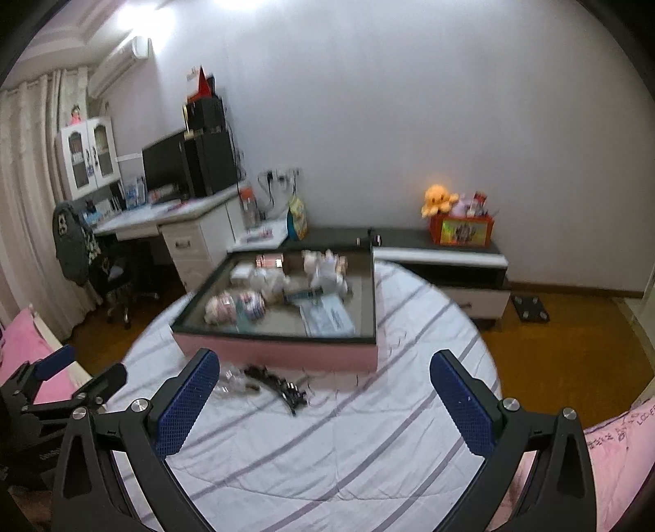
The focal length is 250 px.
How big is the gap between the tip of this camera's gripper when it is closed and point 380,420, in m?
0.160

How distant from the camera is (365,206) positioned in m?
1.411

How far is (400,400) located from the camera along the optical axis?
0.247 m

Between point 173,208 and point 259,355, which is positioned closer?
point 259,355

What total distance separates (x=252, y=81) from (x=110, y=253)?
151.2cm

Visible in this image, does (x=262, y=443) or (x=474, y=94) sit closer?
(x=262, y=443)

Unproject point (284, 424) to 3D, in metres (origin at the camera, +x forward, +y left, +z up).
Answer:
(0.240, 0.041, -0.155)

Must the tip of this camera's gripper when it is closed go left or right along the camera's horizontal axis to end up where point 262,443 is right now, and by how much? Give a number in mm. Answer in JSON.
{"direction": "left", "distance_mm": 64}

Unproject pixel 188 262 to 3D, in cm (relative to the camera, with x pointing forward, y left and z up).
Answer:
(125.2, 74.0, 9.9)

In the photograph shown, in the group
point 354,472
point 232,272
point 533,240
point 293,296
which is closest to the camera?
point 354,472

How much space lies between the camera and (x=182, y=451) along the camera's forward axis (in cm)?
20.2

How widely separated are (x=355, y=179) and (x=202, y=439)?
138.7 centimetres

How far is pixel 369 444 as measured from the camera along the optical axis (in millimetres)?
209

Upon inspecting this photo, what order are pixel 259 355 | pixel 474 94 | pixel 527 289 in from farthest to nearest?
pixel 527 289 > pixel 474 94 > pixel 259 355

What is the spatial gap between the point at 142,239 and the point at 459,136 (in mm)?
2392

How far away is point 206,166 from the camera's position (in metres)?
1.157

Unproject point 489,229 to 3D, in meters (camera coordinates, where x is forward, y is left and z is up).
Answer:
(1.076, -0.858, 0.263)

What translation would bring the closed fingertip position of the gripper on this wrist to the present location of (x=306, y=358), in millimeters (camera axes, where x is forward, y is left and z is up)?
(159, 20, -55)

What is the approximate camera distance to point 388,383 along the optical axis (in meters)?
0.270

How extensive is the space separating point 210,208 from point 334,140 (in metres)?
0.764

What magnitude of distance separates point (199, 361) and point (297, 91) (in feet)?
4.909

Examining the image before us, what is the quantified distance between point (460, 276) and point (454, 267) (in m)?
0.061

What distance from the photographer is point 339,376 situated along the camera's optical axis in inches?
11.37

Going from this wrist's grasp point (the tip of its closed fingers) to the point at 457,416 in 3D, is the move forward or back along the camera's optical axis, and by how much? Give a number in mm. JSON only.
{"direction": "back", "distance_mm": 53}

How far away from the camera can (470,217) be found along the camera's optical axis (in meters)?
1.084

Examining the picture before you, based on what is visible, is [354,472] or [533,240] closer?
[354,472]

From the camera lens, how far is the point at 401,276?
0.446 m
